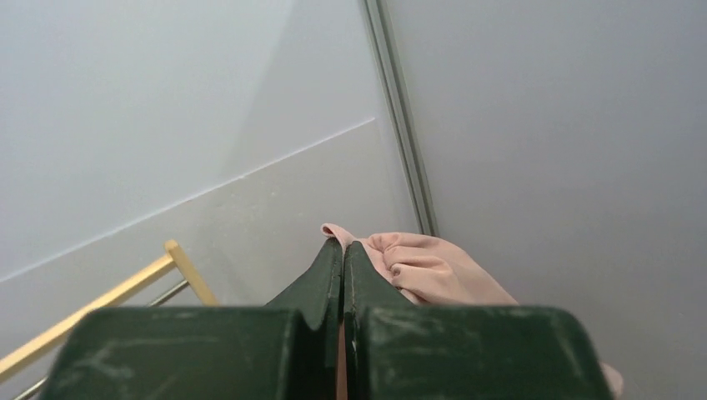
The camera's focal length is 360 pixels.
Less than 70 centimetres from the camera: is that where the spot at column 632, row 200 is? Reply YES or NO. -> YES.
